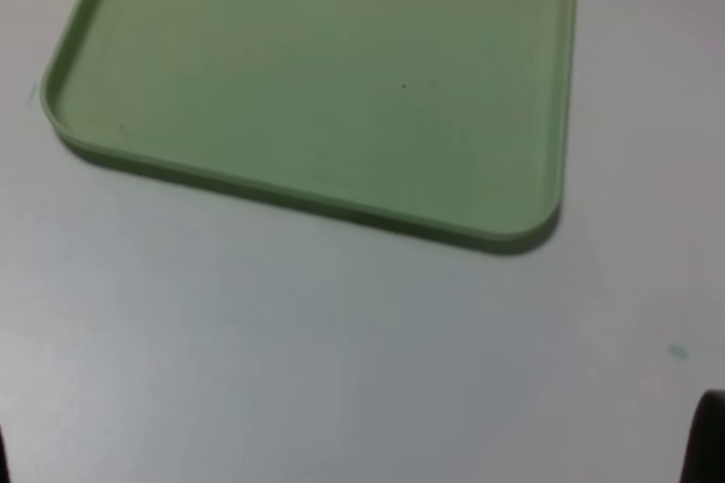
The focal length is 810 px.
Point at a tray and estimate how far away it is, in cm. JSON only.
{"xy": [336, 60], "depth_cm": 45.8}
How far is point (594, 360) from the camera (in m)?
0.395
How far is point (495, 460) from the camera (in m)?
0.367
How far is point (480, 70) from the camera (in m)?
0.466
